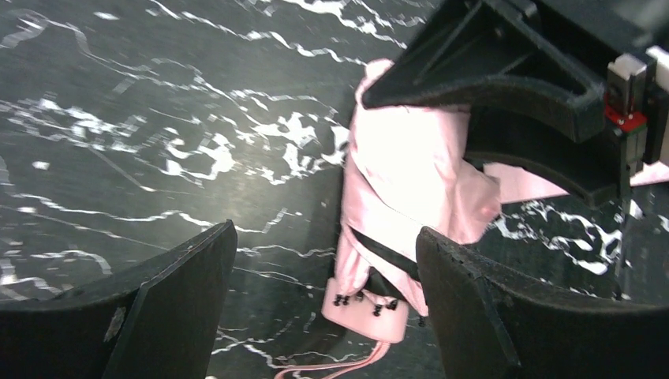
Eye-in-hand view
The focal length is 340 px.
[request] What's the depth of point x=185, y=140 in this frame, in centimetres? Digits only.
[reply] 21.7
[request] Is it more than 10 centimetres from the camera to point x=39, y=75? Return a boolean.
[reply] true
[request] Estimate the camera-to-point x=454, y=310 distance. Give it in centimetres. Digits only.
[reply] 10.6
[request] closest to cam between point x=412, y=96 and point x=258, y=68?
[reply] point x=412, y=96
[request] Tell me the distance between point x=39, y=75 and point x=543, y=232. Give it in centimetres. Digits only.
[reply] 36.1
